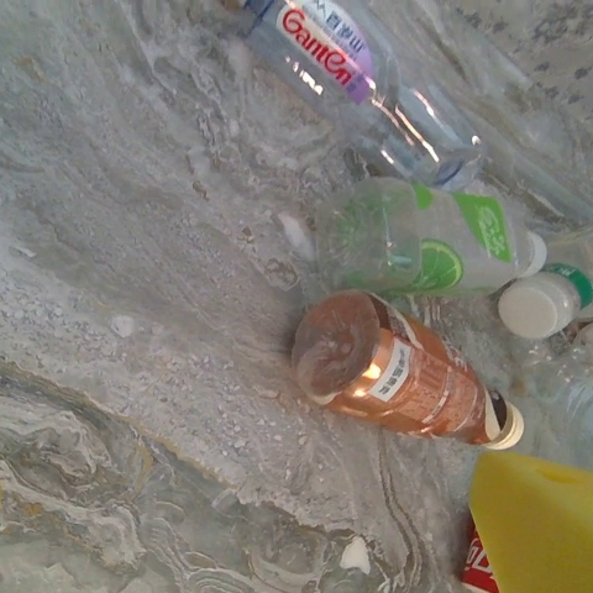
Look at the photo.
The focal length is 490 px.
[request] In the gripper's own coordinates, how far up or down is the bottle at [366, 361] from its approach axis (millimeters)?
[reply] 44 mm down
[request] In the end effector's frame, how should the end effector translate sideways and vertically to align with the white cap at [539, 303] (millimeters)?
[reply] 199 mm right / 66 mm down
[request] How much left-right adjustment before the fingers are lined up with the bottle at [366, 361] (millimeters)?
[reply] 58 mm right
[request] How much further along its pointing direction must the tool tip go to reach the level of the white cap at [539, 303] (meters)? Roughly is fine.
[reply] About 0.21 m
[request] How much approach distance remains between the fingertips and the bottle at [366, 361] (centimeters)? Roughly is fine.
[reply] About 11 cm
